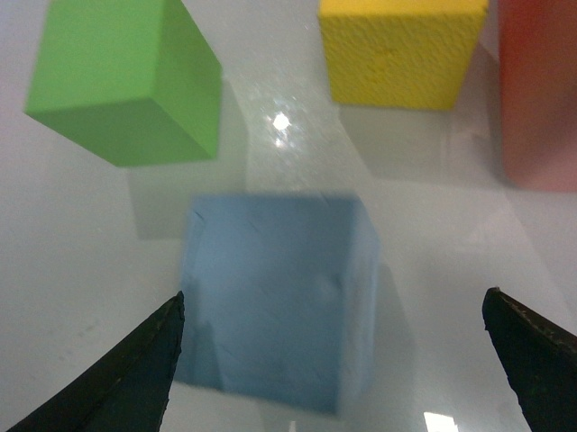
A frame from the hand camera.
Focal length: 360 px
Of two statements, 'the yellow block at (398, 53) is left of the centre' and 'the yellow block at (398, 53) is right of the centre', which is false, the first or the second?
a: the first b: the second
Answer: a
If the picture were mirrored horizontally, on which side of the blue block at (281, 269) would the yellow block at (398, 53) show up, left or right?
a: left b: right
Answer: a
